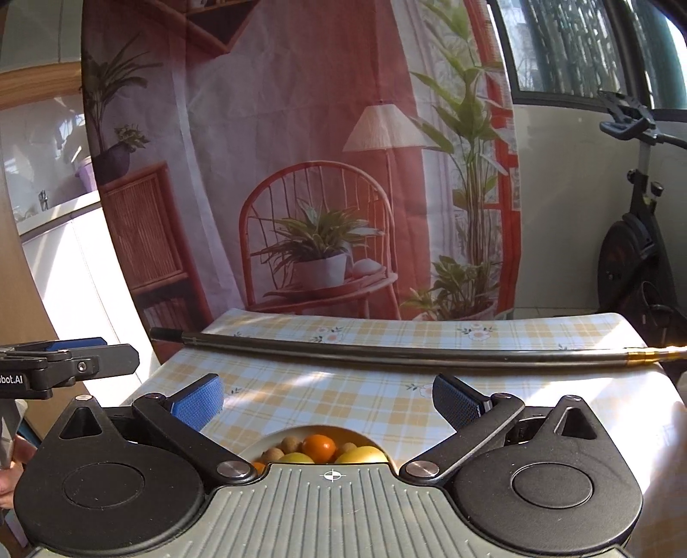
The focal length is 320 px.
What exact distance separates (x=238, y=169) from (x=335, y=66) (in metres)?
0.358

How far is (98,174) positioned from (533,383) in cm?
99.4

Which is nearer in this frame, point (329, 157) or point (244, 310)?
point (329, 157)

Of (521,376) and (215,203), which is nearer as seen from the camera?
(521,376)

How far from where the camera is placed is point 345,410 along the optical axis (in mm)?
420

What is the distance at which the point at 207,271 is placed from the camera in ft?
2.552

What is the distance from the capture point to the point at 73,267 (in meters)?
0.980

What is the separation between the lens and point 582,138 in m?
0.935

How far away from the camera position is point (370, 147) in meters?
0.745

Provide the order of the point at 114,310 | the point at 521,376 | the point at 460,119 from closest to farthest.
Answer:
1. the point at 521,376
2. the point at 460,119
3. the point at 114,310

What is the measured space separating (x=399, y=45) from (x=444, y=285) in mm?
731

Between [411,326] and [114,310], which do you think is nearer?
[411,326]

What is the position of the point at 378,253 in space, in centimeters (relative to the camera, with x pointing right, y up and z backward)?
(13.8, 12.7, -87.2)

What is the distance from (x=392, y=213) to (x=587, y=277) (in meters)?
1.107

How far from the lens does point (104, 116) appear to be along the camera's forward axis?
0.548 metres

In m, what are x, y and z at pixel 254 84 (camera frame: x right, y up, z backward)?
(-0.176, 0.511, -0.623)

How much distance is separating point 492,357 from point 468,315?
64.1 centimetres

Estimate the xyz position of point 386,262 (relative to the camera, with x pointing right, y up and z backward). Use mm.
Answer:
(162, 106, -888)

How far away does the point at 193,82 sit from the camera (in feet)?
1.921

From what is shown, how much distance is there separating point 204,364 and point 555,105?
5.283ft

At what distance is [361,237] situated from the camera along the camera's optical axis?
838 mm

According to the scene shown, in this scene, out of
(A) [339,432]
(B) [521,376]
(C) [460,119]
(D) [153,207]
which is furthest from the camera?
(C) [460,119]

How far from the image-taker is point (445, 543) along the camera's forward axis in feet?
0.124
